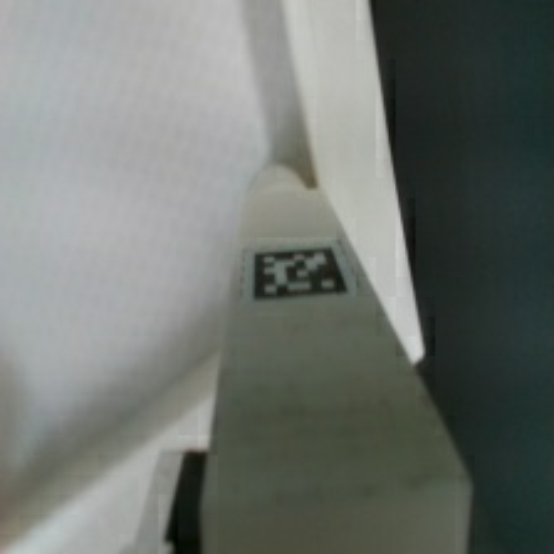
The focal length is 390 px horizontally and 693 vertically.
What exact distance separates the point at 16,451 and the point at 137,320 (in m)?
0.068

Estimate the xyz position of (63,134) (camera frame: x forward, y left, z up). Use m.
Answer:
(0.162, 0.090, 0.032)

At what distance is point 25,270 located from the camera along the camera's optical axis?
17.0 centimetres

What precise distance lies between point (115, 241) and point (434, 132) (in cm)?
14.4

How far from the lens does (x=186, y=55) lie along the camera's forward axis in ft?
0.527

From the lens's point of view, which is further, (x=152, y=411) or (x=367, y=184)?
(x=152, y=411)

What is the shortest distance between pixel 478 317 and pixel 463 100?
61 mm

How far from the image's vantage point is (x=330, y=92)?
0.144m

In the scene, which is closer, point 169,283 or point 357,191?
point 357,191

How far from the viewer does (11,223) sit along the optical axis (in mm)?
166

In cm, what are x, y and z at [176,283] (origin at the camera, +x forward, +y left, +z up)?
(17.6, 4.7, -0.3)

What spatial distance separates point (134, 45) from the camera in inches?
6.24

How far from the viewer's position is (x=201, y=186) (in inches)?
6.69

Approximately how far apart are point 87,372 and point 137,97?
0.245 feet

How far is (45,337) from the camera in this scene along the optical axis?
175 mm

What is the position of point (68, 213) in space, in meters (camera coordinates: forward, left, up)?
(0.168, 0.091, 0.014)

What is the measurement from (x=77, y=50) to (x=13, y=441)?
0.107m

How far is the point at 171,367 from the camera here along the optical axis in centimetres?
18.3

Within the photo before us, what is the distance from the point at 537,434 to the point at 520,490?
2.0 cm

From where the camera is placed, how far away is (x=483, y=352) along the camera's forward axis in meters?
0.196
